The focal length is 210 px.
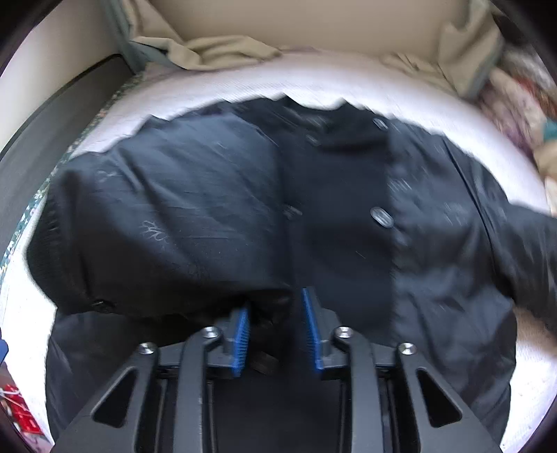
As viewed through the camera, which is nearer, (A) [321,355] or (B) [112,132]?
(A) [321,355]

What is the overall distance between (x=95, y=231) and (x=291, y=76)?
19.73 inches

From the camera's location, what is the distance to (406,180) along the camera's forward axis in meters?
0.187

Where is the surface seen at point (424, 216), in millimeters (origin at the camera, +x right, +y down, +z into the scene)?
(131, -18, 154)

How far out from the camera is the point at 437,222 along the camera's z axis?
14.5 centimetres

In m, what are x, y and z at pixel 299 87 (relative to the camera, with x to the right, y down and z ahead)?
(0.049, -0.299, 0.350)

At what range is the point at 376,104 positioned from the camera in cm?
30.8

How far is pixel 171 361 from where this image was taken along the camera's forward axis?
6.3cm

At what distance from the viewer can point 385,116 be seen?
0.776 feet

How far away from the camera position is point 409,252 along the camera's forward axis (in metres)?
0.147

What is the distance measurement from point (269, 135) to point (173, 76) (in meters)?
0.623

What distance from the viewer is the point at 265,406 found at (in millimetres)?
107

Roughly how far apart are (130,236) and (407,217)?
195mm

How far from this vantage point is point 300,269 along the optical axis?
0.158 meters

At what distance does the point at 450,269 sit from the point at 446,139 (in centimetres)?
18.5

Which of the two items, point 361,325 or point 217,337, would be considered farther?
point 361,325

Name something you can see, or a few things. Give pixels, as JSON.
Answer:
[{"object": "black padded jacket", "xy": [243, 194]}]

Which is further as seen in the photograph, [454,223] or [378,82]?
[378,82]
